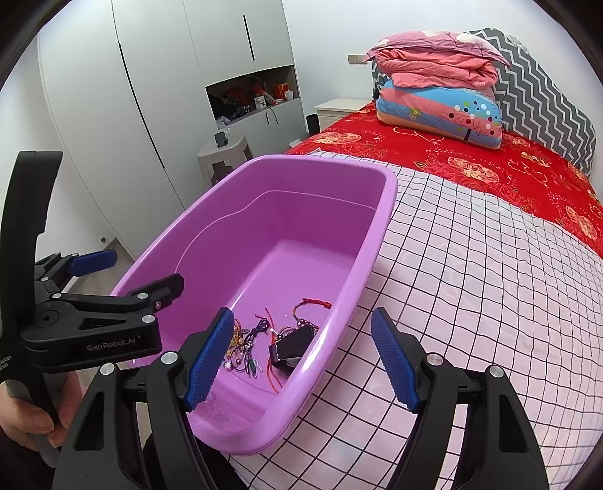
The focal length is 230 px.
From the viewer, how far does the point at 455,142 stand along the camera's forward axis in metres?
0.788

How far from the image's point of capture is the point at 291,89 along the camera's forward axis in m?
1.913

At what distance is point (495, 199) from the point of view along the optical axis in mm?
492

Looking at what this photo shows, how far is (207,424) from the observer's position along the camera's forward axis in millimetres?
115

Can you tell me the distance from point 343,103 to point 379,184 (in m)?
1.768

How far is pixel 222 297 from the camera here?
382 millimetres

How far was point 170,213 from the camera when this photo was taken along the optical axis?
56.74 inches

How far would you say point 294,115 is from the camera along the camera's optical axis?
2.021 m

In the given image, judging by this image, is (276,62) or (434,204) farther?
(276,62)

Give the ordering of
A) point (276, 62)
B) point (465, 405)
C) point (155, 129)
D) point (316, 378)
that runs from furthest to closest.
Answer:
point (276, 62), point (155, 129), point (465, 405), point (316, 378)

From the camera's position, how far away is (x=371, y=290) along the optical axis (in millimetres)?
380

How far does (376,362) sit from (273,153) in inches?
83.01

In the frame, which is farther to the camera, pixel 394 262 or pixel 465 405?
pixel 394 262

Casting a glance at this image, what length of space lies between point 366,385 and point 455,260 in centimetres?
29.9

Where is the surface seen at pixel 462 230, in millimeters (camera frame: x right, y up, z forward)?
(368, 63, 442)

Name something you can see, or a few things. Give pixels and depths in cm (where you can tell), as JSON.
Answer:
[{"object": "purple plastic tub", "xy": [380, 211], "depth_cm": 22.6}, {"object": "red string bracelet", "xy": [313, 301]}, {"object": "black watch", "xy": [292, 345]}]

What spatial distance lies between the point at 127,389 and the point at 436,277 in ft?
1.456

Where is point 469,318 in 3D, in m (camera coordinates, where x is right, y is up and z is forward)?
(0.281, -0.104, 0.308)
